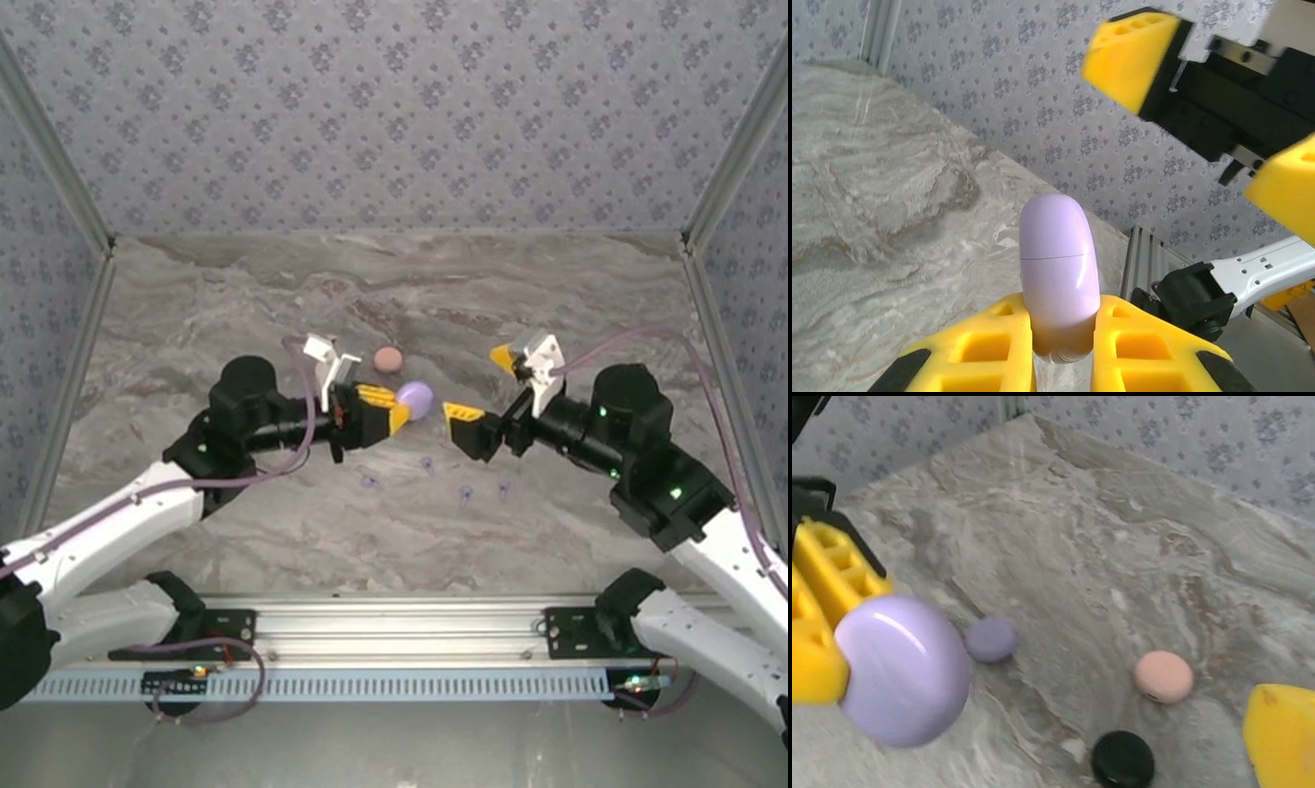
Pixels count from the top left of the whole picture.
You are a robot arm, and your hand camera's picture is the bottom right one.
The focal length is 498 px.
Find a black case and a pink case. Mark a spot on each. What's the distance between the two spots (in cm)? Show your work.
Black case: at (1122, 761), depth ≈ 37.9 cm
Pink case: at (1164, 674), depth ≈ 43.7 cm
Gap across the image ≈ 7.2 cm
Depth gap = 43.7 - 37.9 = 5.8 cm
Straight-line distance = √(gap across the image² + depth gap²) = √(7.2² + 5.8²) = 9.2 cm
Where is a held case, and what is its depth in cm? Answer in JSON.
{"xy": [902, 669], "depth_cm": 14.4}
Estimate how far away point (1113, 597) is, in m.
0.541
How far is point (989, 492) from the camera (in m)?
0.733
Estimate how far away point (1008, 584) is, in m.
0.575
